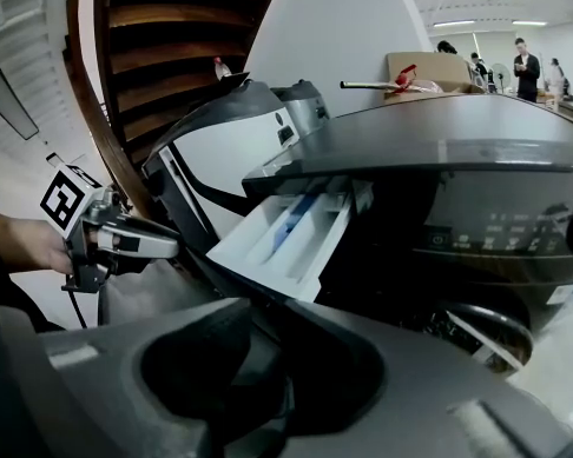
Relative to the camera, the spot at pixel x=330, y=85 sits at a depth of 121.3 centimetres.
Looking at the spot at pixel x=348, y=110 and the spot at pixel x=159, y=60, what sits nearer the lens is the spot at pixel x=159, y=60.
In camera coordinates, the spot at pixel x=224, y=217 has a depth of 63.3 centimetres.
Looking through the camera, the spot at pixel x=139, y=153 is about 119.2 centimetres away.
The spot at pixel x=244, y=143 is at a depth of 49.2 centimetres.
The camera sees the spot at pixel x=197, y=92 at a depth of 121.9 centimetres.
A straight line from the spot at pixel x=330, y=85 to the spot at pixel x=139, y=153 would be 179.1 centimetres long.
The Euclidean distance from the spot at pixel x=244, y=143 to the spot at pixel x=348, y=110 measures 129.4 centimetres.
